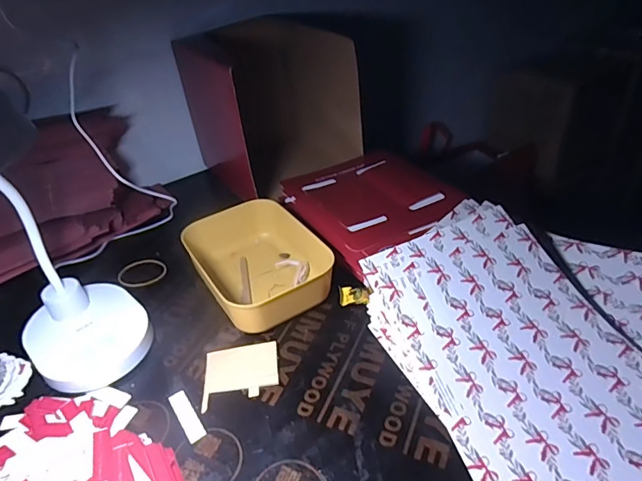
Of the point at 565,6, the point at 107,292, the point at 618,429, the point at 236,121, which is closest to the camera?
the point at 618,429

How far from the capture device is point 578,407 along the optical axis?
378 mm

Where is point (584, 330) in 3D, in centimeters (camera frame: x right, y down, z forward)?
(24.1, 8.2, 41.9)

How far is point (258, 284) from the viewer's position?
0.583 metres

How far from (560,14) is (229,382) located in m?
1.142

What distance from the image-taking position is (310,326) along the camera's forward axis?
52.6cm

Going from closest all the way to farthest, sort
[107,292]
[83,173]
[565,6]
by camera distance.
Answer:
[107,292] → [83,173] → [565,6]

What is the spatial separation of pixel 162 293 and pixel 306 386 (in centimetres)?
25.1

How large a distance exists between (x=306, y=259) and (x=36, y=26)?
1.760 feet

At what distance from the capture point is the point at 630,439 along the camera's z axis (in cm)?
35.3

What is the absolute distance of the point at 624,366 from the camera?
389mm

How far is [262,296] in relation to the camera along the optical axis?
566 mm

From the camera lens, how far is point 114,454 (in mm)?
406

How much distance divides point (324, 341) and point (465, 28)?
3.375ft

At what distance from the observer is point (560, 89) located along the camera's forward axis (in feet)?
3.777

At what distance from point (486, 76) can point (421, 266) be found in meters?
0.934

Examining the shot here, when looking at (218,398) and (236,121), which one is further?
(236,121)

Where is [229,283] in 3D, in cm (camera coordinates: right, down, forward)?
(-11.9, 5.6, 59.5)

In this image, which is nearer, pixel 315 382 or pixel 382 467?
pixel 382 467

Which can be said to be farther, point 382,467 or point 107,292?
point 107,292

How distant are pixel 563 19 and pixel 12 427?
1.311 metres

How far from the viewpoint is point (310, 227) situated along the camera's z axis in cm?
60.2

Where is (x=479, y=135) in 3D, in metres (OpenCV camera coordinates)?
(0.443, -0.293, 1.275)
